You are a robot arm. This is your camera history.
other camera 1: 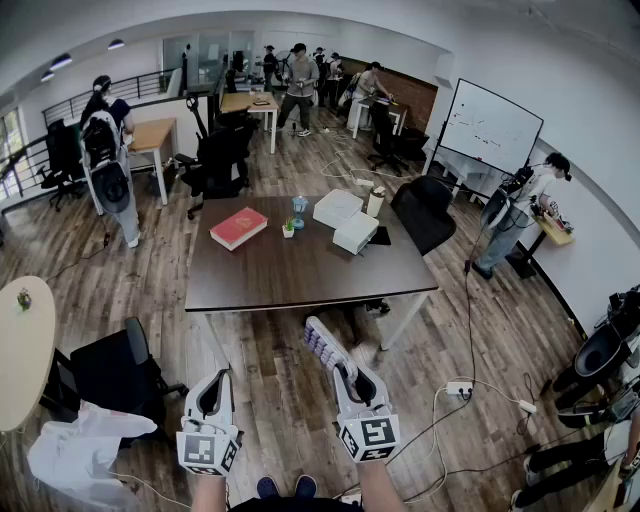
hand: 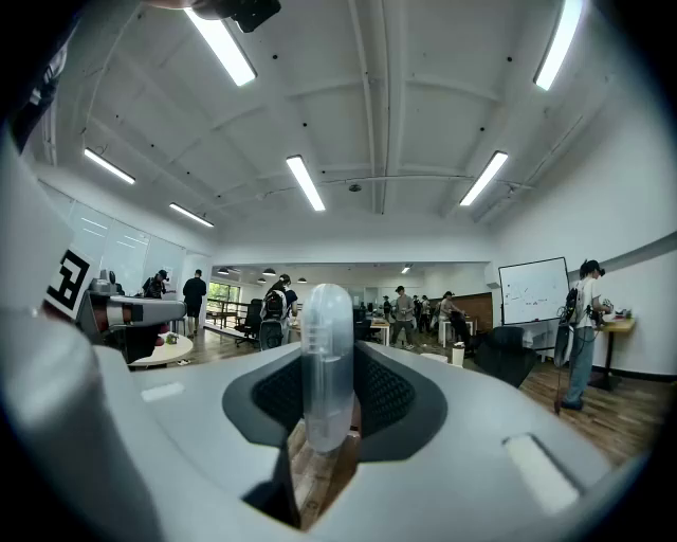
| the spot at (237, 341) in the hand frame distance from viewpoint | 10.2 feet |
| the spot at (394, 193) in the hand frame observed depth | 9.6 feet |
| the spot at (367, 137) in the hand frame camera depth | 6.4 feet |
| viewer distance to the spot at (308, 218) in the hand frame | 13.2 feet |
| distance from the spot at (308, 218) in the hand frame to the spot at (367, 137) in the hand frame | 8.1 feet |
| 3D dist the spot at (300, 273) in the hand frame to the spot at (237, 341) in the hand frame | 11.5 feet |
